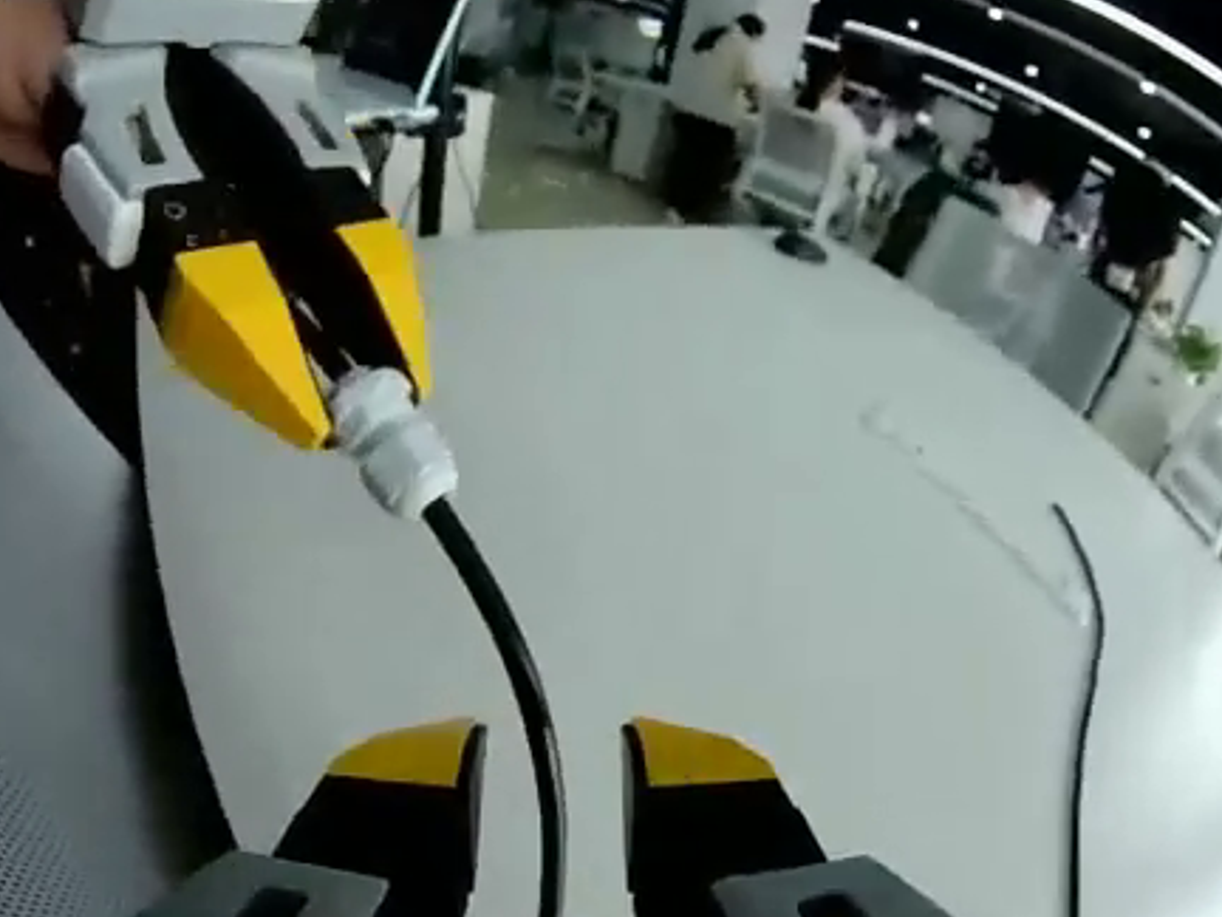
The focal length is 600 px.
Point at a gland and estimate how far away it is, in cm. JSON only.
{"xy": [391, 440], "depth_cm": 11.6}
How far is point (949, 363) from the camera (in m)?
0.70
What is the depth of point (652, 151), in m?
3.73
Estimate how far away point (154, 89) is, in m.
0.11
